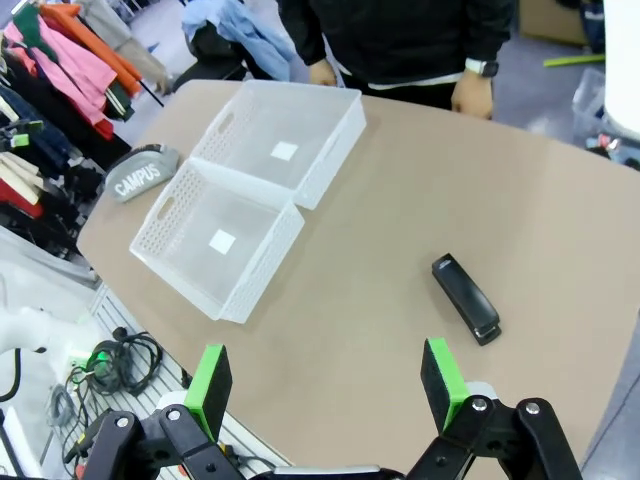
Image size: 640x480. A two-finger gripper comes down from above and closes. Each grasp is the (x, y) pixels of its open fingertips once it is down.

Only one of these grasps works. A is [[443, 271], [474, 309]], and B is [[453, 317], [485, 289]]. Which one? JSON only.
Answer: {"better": "B", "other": "too_narrow"}

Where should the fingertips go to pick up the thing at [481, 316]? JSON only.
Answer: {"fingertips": [[447, 310], [482, 285]]}

